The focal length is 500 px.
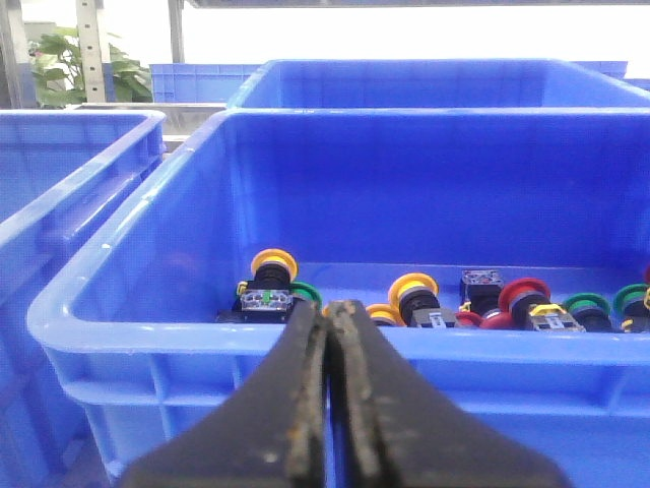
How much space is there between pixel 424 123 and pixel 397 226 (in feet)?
0.343

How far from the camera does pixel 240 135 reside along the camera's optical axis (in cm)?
45.9

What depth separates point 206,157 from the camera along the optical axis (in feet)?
1.278

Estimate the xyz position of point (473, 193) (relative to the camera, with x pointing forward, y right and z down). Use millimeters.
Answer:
(478, 141, -29)

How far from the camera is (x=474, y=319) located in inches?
15.83

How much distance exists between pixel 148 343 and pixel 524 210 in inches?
15.90

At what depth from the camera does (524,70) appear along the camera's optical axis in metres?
0.743

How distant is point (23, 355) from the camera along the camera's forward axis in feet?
0.879

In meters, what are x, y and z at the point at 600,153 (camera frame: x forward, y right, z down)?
(0.459, 0.250, -0.064)

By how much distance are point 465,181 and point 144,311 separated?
319 mm

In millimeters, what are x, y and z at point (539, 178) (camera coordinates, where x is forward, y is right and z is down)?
(470, 200, -42)

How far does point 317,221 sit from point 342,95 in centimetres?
33.6

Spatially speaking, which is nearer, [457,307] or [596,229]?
[457,307]

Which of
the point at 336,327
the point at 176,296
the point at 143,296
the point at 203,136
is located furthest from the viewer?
the point at 203,136

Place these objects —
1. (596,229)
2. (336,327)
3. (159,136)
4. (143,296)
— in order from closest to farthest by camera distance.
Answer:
(336,327)
(143,296)
(159,136)
(596,229)

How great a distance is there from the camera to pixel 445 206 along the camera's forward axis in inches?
19.11

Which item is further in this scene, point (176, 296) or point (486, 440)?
point (176, 296)

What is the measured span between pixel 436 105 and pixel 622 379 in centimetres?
63.9

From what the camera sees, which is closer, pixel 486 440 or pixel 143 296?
pixel 486 440

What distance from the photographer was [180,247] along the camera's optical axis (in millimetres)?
327

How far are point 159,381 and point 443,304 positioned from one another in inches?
12.69

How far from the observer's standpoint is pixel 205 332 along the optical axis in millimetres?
180

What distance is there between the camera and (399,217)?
0.492m
